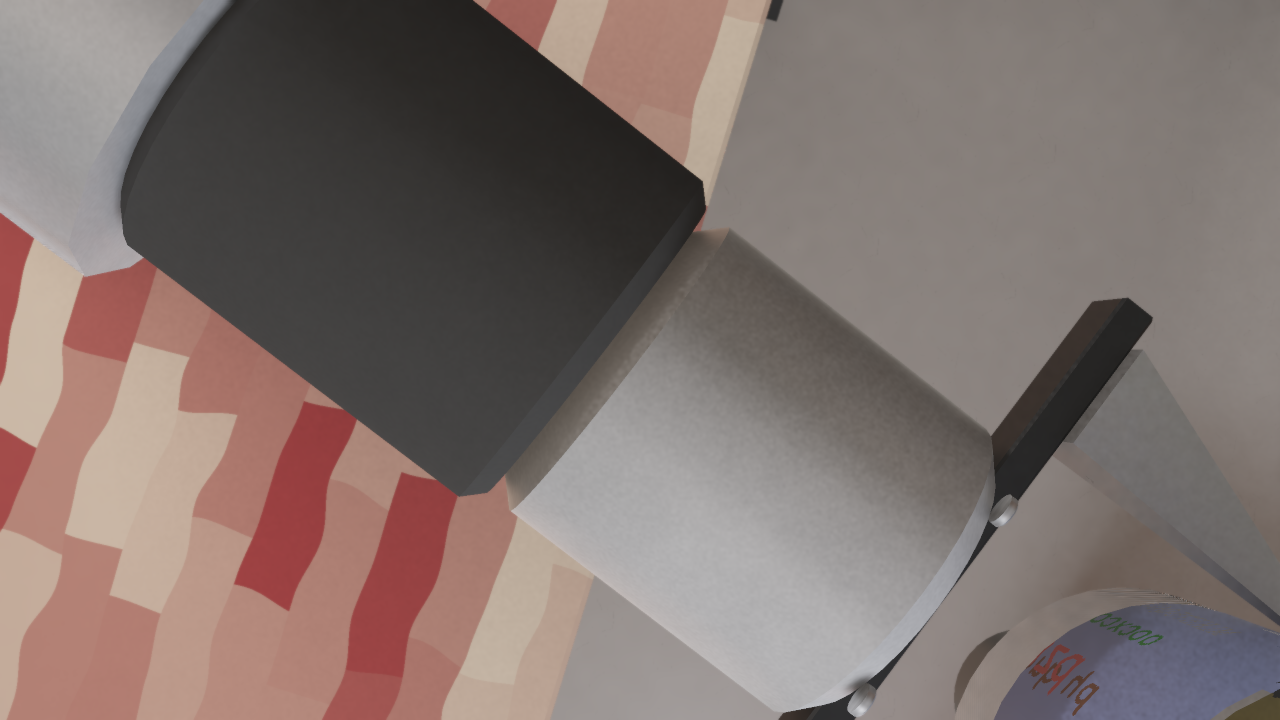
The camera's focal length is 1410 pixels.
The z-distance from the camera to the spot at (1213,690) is 19.4 cm.
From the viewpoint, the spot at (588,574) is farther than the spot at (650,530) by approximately 35.9 cm.
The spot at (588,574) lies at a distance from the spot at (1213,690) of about 37.7 cm.
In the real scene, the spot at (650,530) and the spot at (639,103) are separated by 39.4 cm, point to point.
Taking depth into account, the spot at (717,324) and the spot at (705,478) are 2.1 cm apart.
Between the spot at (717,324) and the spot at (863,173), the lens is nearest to the spot at (717,324).
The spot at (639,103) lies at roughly 56.9 cm from the camera.
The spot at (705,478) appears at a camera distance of 19.2 cm.
